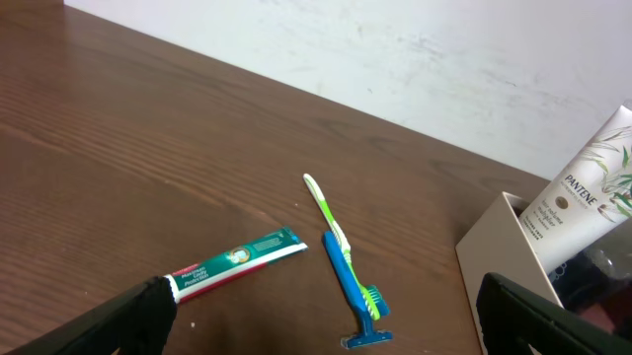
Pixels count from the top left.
Compute the depth of the white Pantene tube @ <583, 187> in camera coordinates. Tell me briefly. Answer: Approximately 0.25 m.
Say whether the white Pantene tube @ <583, 187> is left of the gripper. Reply YES or NO. Answer: NO
